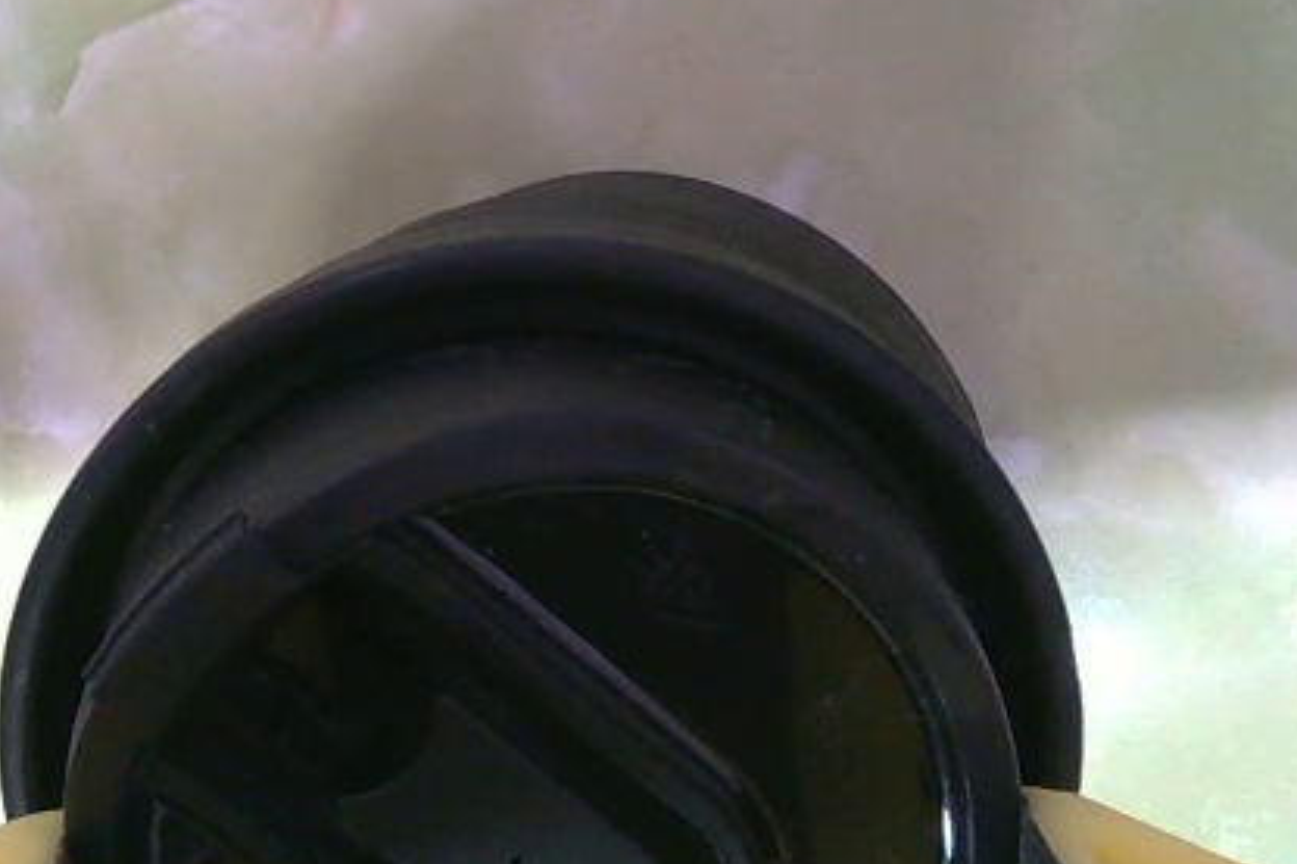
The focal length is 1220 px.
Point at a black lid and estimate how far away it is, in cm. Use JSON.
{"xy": [534, 647], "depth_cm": 8.1}
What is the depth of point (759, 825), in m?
0.086
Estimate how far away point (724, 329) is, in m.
0.091
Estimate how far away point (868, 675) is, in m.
0.084
